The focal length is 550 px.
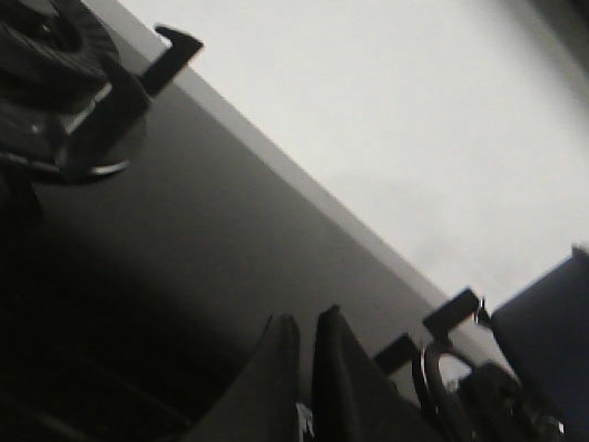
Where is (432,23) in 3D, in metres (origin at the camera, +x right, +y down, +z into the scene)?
(0.136, -0.194, 0.531)

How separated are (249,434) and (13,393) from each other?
5.20 inches

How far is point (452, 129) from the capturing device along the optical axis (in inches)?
22.65

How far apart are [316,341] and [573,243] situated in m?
0.623

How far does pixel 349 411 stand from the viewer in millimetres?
78

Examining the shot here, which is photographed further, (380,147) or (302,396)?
(380,147)

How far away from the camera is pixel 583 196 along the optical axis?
610 millimetres

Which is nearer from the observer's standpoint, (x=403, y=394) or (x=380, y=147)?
(x=403, y=394)

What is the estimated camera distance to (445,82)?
55.4cm

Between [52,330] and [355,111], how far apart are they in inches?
16.70

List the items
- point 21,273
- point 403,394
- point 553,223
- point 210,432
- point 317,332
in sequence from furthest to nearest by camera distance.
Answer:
point 553,223 > point 403,394 > point 21,273 > point 317,332 > point 210,432

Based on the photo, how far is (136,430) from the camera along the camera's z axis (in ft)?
0.648

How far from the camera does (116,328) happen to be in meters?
0.226

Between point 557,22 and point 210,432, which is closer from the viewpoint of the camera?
point 210,432

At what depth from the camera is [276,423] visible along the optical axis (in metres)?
0.074

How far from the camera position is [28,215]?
0.766ft

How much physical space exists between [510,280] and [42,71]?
0.564 metres

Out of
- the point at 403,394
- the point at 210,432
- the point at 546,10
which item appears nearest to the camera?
the point at 210,432

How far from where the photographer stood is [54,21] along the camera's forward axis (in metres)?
0.311

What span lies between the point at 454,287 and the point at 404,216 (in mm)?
118

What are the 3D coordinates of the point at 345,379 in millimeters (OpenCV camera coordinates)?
(8, 25, 87)

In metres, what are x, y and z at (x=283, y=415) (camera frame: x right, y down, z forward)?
(-0.001, 0.026, 0.076)
